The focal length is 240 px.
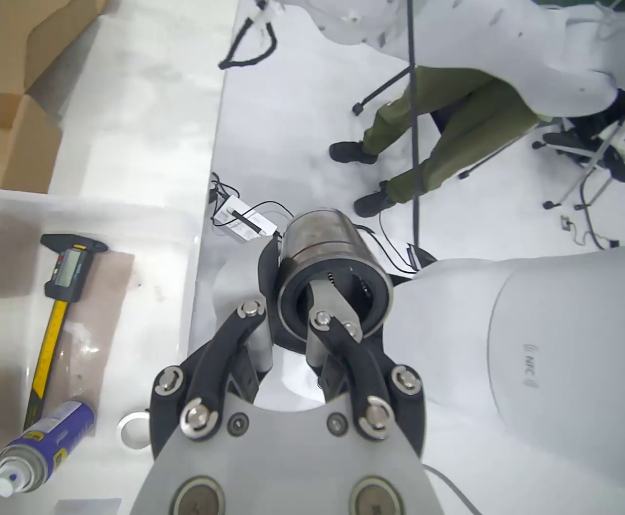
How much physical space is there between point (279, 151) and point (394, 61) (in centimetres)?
109.3

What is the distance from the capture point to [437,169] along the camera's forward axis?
34.40 inches

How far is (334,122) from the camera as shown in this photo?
1255mm

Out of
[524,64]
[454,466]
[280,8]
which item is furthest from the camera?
[454,466]

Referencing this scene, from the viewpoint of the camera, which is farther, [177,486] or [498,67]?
[498,67]

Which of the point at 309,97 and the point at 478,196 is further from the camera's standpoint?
the point at 478,196

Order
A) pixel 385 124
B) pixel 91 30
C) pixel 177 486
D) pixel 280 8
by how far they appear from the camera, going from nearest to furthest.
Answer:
pixel 177 486, pixel 280 8, pixel 91 30, pixel 385 124

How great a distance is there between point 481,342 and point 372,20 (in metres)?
0.34

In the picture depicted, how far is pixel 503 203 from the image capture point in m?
1.52

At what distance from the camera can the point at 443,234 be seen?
1.33 m

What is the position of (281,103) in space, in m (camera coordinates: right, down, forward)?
(-0.072, -0.808, 1.183)

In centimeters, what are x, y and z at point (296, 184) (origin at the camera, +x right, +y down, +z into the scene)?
(0.5, -37.6, 115.2)

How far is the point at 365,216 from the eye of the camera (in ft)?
3.97

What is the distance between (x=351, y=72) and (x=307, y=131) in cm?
52.6

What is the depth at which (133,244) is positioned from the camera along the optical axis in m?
0.28

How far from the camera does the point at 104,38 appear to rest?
299 millimetres

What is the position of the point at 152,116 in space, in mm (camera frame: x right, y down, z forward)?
(-195, -196, 307)

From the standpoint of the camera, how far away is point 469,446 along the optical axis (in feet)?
3.94

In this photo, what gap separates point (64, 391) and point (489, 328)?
0.47 metres

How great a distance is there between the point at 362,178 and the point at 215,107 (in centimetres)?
106.6

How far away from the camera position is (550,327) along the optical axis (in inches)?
7.59

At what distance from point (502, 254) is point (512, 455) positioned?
1.27 m

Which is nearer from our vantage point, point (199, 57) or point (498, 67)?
point (498, 67)
